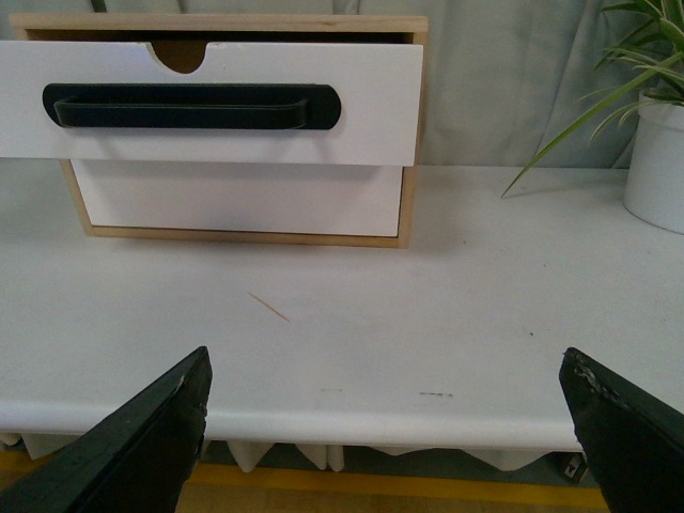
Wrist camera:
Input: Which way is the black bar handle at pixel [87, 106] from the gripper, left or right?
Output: Left.
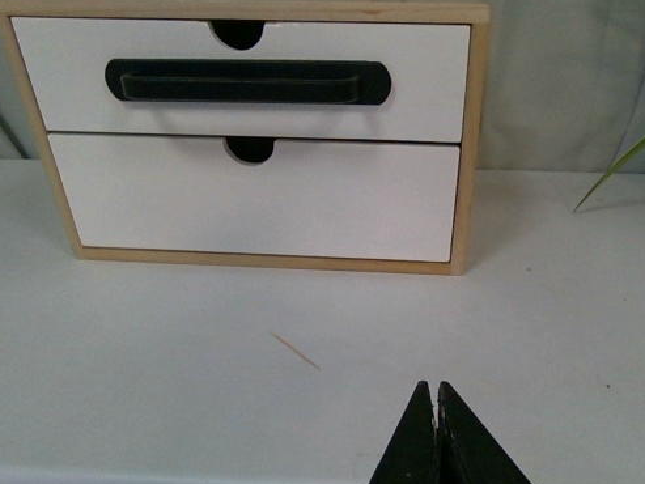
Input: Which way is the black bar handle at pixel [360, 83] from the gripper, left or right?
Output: Left.
